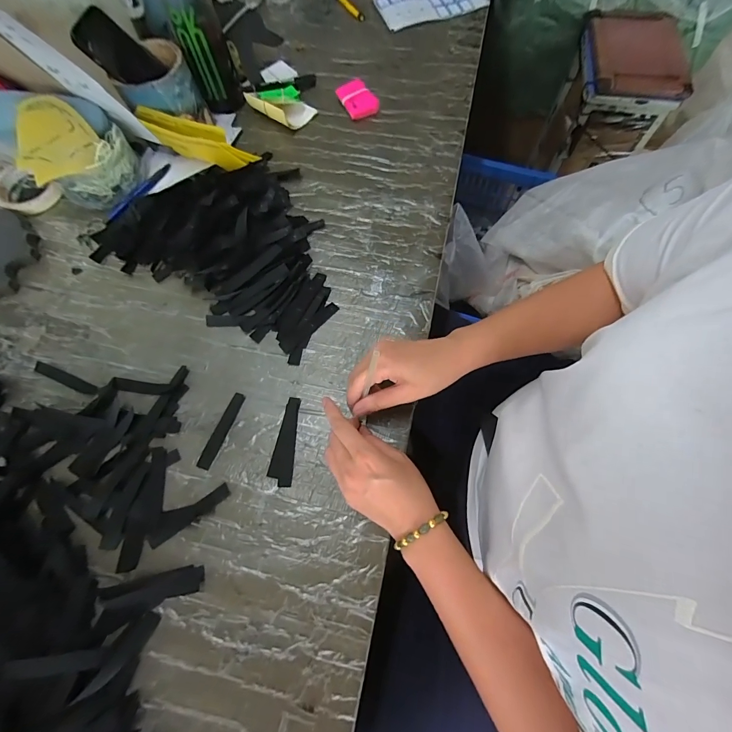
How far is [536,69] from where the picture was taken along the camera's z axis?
1.154 meters

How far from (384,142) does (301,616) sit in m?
0.649

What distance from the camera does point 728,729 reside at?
0.402 ft

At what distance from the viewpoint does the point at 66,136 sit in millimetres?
468

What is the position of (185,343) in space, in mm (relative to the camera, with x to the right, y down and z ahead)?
(-234, -29, 447)

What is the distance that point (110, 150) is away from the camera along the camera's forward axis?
47.5 centimetres

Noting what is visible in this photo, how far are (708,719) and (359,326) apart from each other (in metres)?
0.388

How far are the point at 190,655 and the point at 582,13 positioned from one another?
5.616 ft

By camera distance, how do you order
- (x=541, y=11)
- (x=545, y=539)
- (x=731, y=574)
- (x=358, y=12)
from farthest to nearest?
1. (x=541, y=11)
2. (x=358, y=12)
3. (x=545, y=539)
4. (x=731, y=574)

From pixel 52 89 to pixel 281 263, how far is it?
0.449 meters

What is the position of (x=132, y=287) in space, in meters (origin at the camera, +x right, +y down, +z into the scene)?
(-0.323, -0.108, 0.476)

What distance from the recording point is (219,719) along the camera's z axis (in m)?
0.305

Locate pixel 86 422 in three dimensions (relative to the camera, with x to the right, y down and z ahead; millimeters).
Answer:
(-327, 66, 404)

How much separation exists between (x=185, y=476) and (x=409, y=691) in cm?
43.8

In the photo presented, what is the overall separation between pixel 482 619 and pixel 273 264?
0.444 meters

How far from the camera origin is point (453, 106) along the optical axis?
22.76 inches

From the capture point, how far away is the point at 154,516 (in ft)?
1.215

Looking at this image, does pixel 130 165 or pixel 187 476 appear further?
pixel 130 165

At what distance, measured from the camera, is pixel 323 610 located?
33.2 cm

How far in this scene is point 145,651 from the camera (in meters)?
0.329

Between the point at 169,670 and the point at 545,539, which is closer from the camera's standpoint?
the point at 545,539

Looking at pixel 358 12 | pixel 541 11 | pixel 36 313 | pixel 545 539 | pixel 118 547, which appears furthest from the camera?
pixel 541 11

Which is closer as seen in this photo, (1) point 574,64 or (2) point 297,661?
(2) point 297,661
